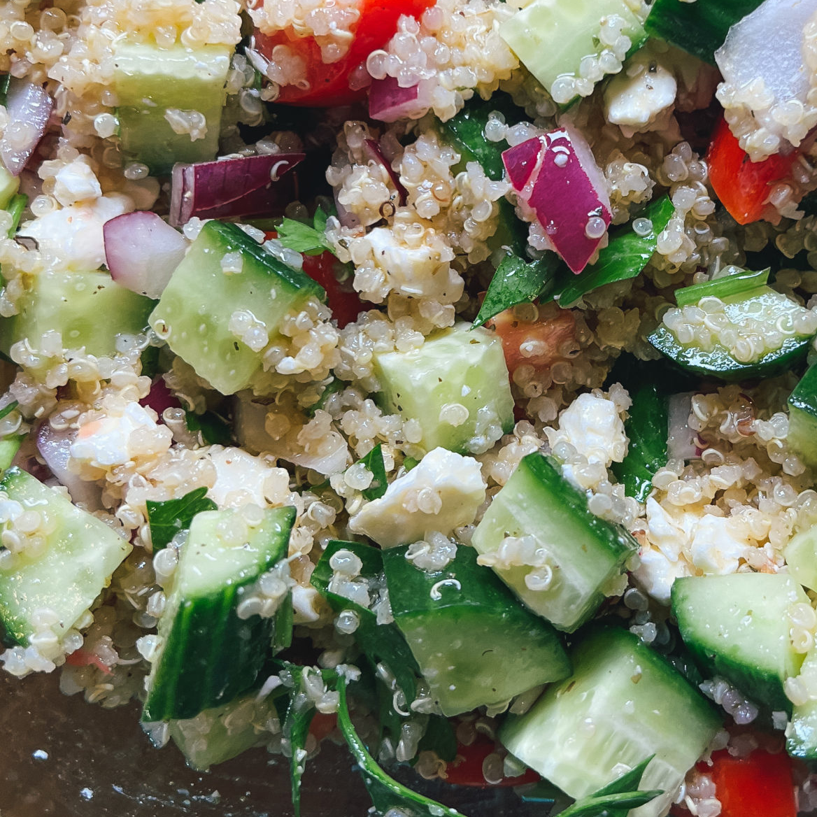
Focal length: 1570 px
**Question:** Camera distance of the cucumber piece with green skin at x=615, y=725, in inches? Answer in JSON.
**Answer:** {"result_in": 7.2}

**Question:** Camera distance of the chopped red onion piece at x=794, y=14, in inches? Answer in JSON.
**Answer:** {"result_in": 7.4}

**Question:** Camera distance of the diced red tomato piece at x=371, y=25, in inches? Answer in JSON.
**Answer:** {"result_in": 7.6}

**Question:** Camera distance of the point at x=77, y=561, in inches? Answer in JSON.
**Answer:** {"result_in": 7.2}

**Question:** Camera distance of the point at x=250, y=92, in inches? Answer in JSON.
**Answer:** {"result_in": 7.8}

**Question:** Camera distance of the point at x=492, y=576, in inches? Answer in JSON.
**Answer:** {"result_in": 7.2}

